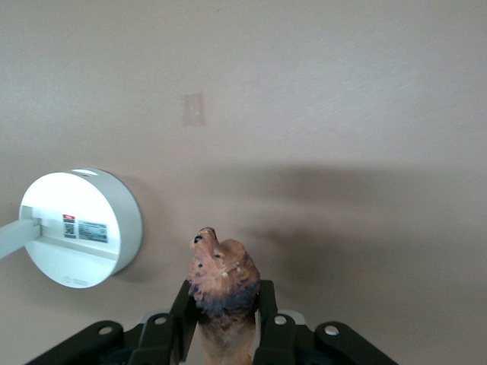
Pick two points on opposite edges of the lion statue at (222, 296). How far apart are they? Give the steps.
Real span ≈ 3.1 cm
Endpoints: (191, 296), (257, 296)
Span in pixels = 257 - 191 = 66 px
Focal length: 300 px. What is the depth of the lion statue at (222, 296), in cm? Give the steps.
Depth = focal length × real span / span in pixels = 300 × 3.1 / 66 = 14.1 cm
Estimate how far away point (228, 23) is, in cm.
24.8
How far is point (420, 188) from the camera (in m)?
0.236
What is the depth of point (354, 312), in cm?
26.5
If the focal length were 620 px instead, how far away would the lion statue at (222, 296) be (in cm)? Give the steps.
Depth = focal length × real span / span in pixels = 620 × 3.1 / 66 = 29.1 cm
